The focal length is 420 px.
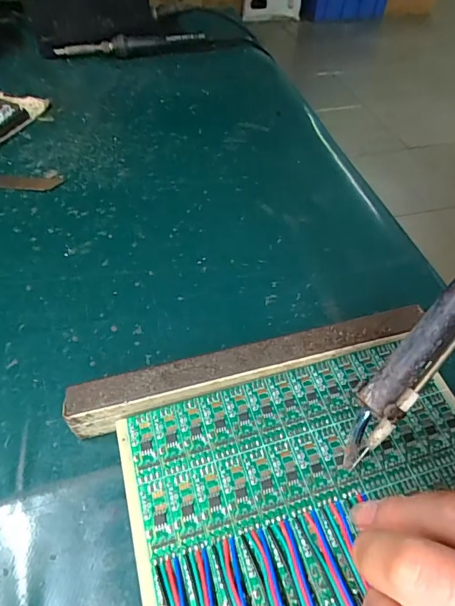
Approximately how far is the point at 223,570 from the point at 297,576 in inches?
1.15

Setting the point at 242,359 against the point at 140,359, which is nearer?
the point at 242,359

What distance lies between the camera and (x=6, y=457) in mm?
212

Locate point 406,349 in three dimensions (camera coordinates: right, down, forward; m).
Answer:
(0.071, 0.019, 0.166)

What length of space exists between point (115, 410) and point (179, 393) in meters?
0.032

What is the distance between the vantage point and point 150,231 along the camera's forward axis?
323 mm

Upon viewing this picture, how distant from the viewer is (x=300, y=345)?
0.726 ft

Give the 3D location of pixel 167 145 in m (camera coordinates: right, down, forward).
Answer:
(-0.058, -0.151, 0.399)

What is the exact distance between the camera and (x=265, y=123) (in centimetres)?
42.6

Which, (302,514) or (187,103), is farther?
(187,103)

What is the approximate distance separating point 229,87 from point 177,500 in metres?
0.458

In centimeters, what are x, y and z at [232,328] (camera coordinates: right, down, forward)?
(0.3, 1.6, 26.4)

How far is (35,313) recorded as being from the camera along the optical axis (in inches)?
10.63

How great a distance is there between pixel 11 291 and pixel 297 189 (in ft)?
0.775

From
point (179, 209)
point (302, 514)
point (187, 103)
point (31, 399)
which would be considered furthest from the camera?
point (187, 103)

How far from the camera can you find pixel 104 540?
0.189 m

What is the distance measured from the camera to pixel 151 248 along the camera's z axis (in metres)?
0.308

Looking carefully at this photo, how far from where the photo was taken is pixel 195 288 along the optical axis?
285 mm

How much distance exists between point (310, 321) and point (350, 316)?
2.6 centimetres

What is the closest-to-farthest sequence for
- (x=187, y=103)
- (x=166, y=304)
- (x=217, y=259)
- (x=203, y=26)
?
(x=166, y=304)
(x=217, y=259)
(x=187, y=103)
(x=203, y=26)

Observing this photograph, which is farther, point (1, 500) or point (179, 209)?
point (179, 209)

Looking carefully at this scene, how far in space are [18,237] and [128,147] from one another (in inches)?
5.55

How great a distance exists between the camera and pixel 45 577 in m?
0.180
